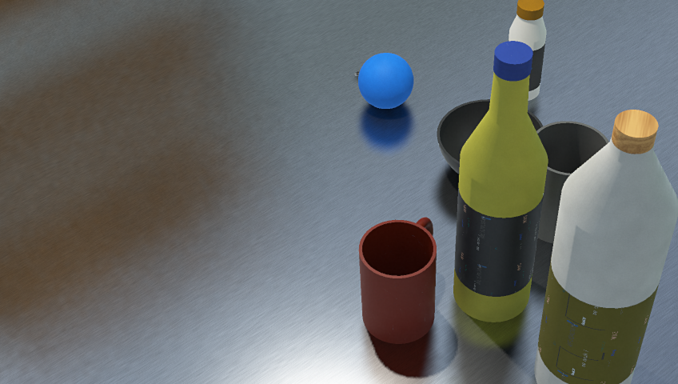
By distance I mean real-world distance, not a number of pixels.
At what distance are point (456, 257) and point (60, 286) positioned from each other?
0.412m

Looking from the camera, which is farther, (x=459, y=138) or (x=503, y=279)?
(x=459, y=138)

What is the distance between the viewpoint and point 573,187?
2.472 ft

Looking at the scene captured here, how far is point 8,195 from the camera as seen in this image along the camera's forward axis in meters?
1.131

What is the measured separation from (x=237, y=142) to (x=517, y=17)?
357mm

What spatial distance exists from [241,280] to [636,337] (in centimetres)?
40.3

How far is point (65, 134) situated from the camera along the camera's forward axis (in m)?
1.200

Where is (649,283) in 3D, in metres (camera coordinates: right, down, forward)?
(0.243, 0.072, 0.775)

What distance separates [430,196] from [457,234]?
173mm

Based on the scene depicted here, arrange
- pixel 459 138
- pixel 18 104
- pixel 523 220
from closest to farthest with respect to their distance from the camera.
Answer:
pixel 523 220
pixel 459 138
pixel 18 104

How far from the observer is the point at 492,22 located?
4.317 ft

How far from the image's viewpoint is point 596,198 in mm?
732

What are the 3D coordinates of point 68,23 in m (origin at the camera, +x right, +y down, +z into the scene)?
(-0.371, -0.231, 1.362)

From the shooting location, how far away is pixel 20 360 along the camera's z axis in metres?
0.969

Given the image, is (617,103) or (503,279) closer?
(503,279)

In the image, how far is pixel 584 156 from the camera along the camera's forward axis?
104.1cm

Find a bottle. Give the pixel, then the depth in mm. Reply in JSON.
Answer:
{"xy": [500, 197], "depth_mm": 848}

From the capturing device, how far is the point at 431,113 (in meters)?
1.194
